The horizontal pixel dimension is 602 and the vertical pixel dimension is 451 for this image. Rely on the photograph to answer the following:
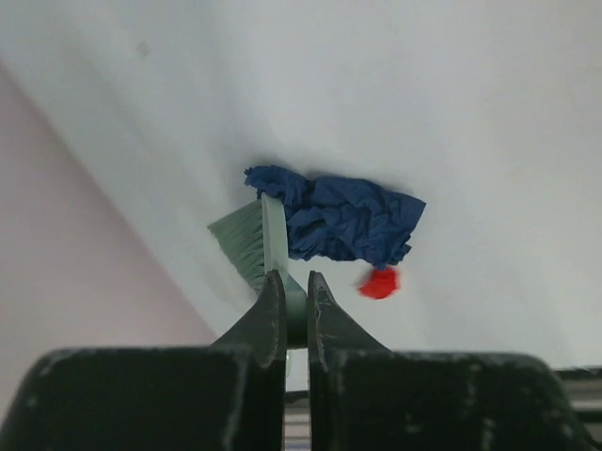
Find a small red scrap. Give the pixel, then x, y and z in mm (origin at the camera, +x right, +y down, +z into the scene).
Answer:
(379, 282), at (57, 41, 268)

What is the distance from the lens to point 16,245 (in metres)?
0.274

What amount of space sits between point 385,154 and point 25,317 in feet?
0.906

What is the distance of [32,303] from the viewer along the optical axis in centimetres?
27.4

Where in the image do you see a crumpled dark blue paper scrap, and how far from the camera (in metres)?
(343, 221), 0.237 metres

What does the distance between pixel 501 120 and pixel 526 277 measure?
110mm

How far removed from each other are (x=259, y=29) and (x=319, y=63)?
0.036 metres

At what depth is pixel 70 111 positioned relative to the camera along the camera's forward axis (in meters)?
0.253

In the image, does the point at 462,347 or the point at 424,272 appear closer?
the point at 424,272

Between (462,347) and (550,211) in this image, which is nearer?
(550,211)

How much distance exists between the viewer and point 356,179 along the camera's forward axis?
23.0cm

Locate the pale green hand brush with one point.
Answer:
(252, 240)

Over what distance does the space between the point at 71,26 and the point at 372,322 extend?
286 millimetres

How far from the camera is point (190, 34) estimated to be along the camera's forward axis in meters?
0.207

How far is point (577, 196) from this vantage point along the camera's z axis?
20.7 cm

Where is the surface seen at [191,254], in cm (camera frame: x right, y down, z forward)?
(-8.9, 2.3, 30.1)

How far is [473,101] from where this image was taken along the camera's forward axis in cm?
19.2

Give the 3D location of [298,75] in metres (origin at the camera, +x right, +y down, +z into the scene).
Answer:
(-0.001, -0.083, 0.205)

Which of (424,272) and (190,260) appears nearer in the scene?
(424,272)

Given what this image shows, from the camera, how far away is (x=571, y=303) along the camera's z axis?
0.245m
